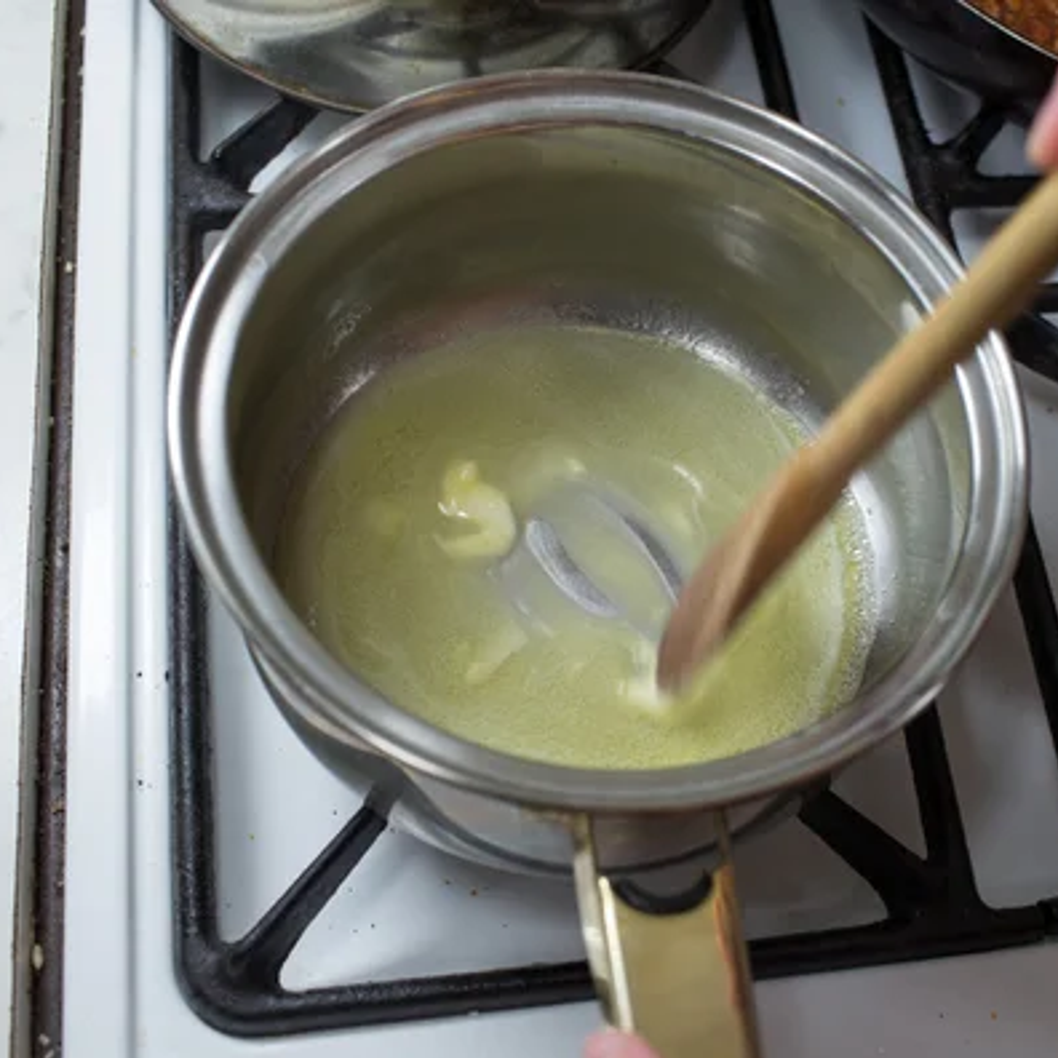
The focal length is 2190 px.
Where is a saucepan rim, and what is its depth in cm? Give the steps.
Position in the image: (543, 113)
Edge pixels: (183, 329), (1016, 546)
Size in pixels = √((1016 - 183)² + (546 - 329)²) = 861 px
True size ≈ 18.0 cm
Distance from the camera = focal length · true size / size in pixels = 2190 · 18.0 / 861 = 45.8 cm
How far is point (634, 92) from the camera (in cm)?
49.3
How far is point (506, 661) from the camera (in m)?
0.518
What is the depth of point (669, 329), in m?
0.573
